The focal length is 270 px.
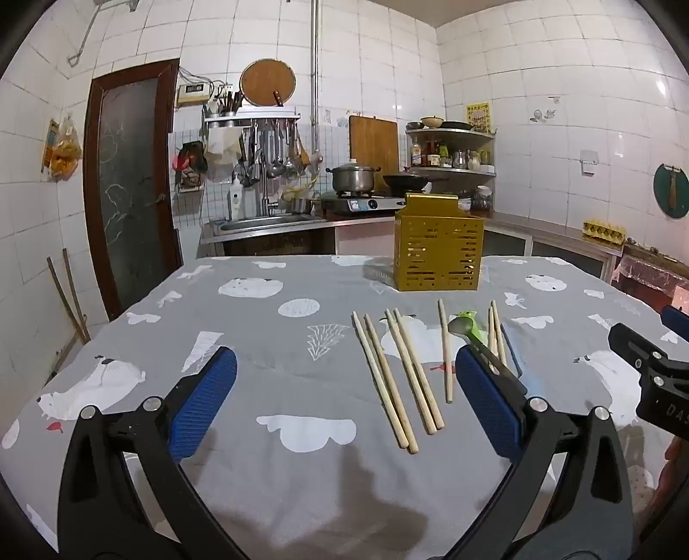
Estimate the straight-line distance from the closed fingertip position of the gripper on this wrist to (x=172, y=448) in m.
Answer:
0.094

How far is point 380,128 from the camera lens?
5.902 feet

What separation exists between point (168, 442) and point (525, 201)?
2233 mm

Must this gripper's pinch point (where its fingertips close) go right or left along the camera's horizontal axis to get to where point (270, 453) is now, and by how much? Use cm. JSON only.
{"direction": "left", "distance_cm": 5.4}

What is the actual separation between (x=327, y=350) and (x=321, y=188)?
158.8cm

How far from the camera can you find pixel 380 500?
12.4cm

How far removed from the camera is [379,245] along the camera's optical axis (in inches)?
57.16

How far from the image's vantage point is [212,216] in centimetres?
145.8

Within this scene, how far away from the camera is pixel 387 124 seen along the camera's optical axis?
1.816 meters

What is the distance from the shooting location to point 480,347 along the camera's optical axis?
26.4cm

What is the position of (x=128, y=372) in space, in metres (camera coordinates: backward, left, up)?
(-0.212, 0.245, -0.112)

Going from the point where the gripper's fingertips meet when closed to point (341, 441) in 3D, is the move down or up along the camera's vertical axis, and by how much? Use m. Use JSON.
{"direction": "down", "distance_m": 0.092}

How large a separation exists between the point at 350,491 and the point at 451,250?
39.1cm

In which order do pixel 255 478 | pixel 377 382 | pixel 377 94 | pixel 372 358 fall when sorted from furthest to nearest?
pixel 377 94, pixel 372 358, pixel 377 382, pixel 255 478

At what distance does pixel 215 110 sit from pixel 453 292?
1.570 m

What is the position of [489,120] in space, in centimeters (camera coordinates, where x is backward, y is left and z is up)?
(-170.6, -121.6, 128.6)

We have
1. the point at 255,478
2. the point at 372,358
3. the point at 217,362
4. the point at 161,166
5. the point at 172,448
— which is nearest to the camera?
the point at 172,448

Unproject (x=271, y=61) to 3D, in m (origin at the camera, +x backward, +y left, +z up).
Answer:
(-1.279, 0.479, 1.394)

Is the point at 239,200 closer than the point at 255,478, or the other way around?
the point at 255,478

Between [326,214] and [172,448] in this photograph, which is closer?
[172,448]

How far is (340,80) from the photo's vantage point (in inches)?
61.44

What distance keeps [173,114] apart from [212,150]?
443mm

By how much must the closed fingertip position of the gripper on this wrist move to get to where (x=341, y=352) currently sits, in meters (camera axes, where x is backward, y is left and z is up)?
(-0.156, 0.003, -0.052)

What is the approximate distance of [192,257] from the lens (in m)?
1.466

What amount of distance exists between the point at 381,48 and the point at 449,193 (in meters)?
1.421

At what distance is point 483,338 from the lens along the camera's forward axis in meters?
0.294
